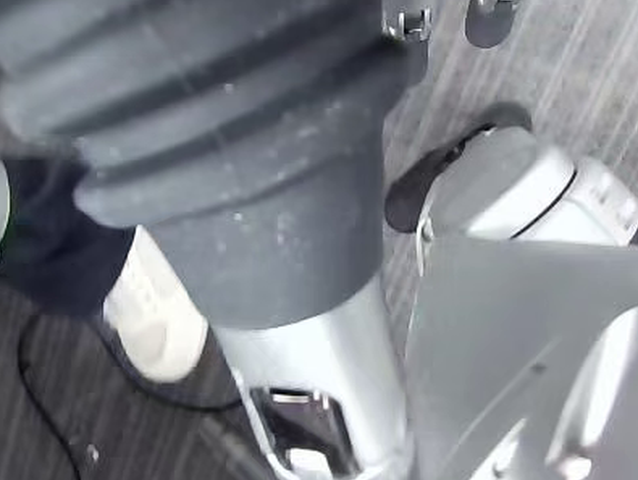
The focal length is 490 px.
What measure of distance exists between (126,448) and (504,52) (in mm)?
735

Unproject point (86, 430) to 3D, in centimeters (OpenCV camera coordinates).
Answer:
(-35.3, 28.9, 72.9)

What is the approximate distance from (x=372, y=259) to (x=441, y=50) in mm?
551

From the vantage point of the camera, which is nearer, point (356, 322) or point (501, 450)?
point (356, 322)

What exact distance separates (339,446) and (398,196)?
1.696ft

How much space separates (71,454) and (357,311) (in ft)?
2.762

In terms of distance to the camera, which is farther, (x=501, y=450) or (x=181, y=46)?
(x=501, y=450)

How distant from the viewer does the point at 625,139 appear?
22.05 inches

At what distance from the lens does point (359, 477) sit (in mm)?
81

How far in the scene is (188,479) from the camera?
0.722 m

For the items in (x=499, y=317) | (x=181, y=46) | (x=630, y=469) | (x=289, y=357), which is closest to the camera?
(x=181, y=46)

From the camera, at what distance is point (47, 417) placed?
73.5 centimetres

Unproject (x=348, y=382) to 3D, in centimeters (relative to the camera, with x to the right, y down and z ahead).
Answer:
(0.4, 2.0, 7.2)

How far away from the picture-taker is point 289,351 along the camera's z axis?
67mm

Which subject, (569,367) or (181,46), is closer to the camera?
(181,46)

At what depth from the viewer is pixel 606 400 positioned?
0.107m

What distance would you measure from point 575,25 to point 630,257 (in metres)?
0.512

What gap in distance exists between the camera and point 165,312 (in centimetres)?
65.7

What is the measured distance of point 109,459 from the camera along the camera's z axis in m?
0.735

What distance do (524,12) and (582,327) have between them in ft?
1.723

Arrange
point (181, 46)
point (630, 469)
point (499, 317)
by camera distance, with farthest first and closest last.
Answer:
point (499, 317), point (630, 469), point (181, 46)

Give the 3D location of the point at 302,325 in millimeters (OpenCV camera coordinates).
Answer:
(-2, 11, 65)

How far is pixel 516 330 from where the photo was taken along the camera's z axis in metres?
0.135
